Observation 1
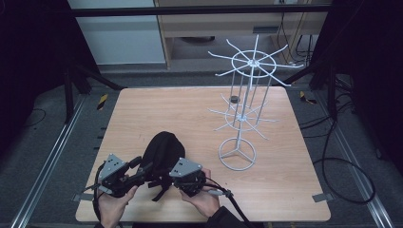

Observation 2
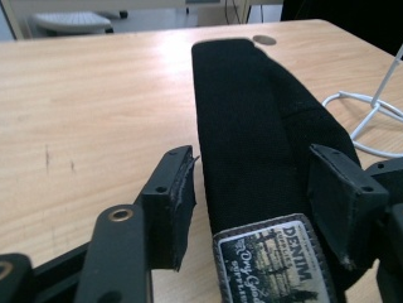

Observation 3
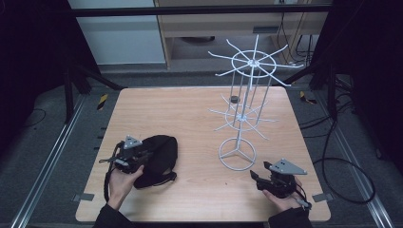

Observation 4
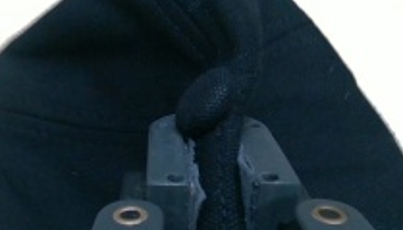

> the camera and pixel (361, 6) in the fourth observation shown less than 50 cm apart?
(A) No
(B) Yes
(B) Yes
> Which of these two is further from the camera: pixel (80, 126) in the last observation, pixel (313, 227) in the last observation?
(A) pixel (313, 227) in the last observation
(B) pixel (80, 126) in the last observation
(B) pixel (80, 126) in the last observation
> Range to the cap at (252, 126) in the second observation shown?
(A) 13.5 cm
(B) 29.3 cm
(A) 13.5 cm
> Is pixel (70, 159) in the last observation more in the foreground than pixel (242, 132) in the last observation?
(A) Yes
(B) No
(B) No
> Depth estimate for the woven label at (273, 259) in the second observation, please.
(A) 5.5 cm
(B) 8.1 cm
(B) 8.1 cm
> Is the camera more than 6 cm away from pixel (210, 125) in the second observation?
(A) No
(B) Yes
(B) Yes
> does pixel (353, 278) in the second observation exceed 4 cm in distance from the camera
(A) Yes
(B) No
(A) Yes
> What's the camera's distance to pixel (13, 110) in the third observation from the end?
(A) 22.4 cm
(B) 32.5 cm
(B) 32.5 cm
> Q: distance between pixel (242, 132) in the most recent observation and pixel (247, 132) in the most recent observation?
0.2 cm.
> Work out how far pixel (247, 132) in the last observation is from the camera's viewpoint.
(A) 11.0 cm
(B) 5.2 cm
(A) 11.0 cm
